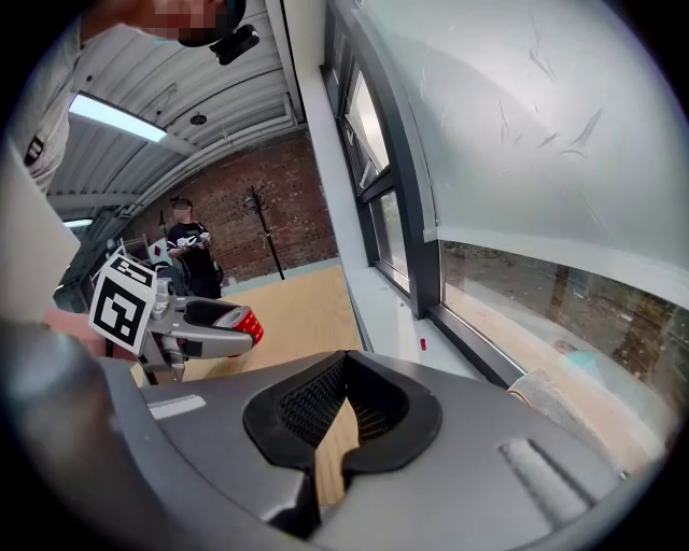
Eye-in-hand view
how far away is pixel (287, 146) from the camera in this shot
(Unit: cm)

~206 cm.

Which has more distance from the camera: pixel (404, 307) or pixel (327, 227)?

Pixel (327, 227).

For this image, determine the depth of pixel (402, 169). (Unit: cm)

~51 cm.

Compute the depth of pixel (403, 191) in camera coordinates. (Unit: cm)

~54 cm.

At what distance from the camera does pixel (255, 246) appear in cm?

~247 cm.

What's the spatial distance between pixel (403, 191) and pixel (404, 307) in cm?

~58 cm.

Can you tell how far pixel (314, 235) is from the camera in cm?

~254 cm.

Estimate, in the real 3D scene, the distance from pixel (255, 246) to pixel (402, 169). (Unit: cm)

~258 cm.

